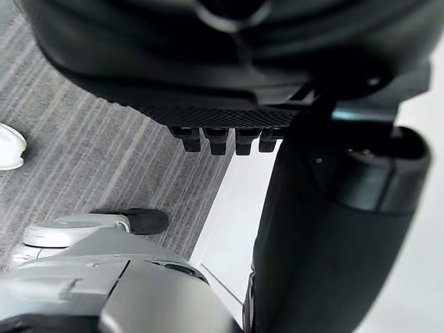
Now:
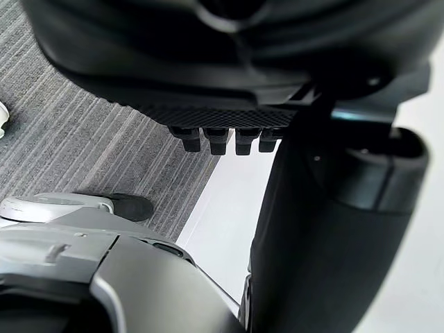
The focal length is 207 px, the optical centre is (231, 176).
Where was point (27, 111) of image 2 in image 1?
[42, 137]
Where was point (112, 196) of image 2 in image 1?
[128, 212]
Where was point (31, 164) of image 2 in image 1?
[50, 187]
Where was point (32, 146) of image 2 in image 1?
[50, 170]
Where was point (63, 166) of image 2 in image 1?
[80, 187]
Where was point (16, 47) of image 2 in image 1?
[26, 77]
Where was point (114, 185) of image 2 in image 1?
[129, 201]
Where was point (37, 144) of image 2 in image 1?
[54, 168]
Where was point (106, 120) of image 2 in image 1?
[117, 138]
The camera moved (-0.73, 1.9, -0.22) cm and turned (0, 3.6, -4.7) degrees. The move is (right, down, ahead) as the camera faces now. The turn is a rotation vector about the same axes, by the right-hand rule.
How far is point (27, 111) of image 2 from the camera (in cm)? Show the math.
In image 1: (42, 137)
Lens distortion: small
With the camera's turn undone = (42, 137) rotated by (0, -3.6, 4.7) degrees = (21, 118)
Disparity in y = 118 - 111 = 7 px, too small to triangulate
Estimated depth ≈ 49.2 cm
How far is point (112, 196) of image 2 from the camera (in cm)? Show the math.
In image 1: (128, 212)
Lens distortion: small
With the camera's turn undone = (128, 212) rotated by (0, -3.6, 4.7) degrees = (108, 204)
Disparity in y = 204 - 196 = 8 px, too small to triangulate
Estimated depth ≈ 54.7 cm
